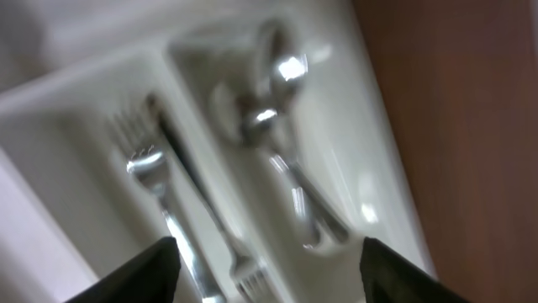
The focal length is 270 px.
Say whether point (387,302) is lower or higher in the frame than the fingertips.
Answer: Lower
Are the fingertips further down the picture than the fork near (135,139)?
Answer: Yes
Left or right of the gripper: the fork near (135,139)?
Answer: Left
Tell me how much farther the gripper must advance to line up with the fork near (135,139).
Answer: 11.8cm
